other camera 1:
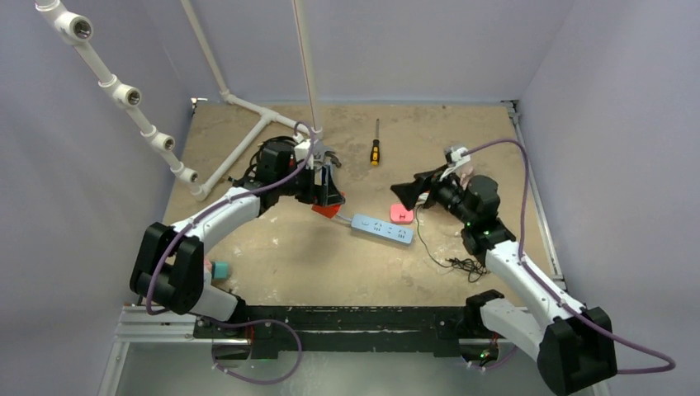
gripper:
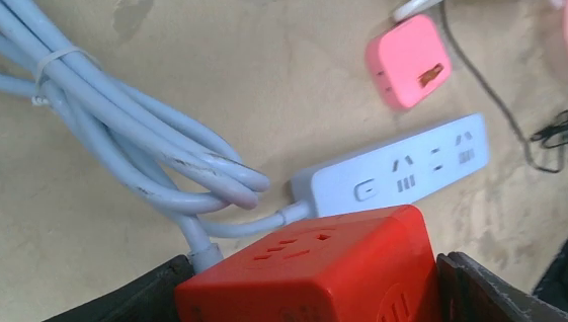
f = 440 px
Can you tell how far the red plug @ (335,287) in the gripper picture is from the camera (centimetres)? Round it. 9 centimeters from the camera.
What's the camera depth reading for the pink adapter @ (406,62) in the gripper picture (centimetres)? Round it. I'd estimate 31 centimeters.
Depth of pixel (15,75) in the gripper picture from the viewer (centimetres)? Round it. Approximately 22 centimeters.
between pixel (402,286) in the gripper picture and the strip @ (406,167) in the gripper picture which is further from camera The strip @ (406,167) in the gripper picture is further away.
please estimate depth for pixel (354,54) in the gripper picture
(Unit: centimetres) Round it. The depth is 31 centimeters.
